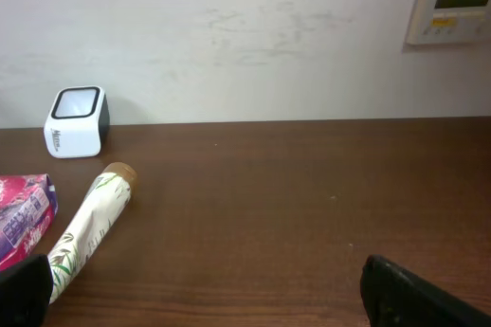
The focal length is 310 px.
the white tube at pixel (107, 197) L-R distance from jaws = Left: 0.108 metres
forward gap from the gripper tips along the tool axis to the white tube = 0.221 metres
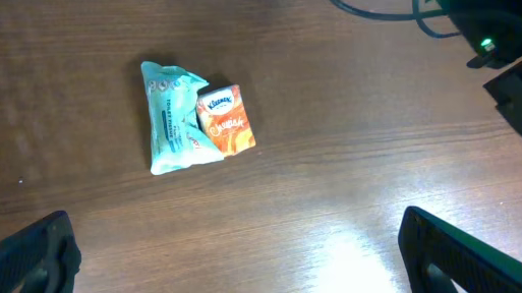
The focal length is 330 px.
the crinkled mint-green plastic packet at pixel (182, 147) L-R distance from jaws = Left: 0.061 metres
forward gap from the gripper tips along the tool axis to the crinkled mint-green plastic packet = 0.231 metres
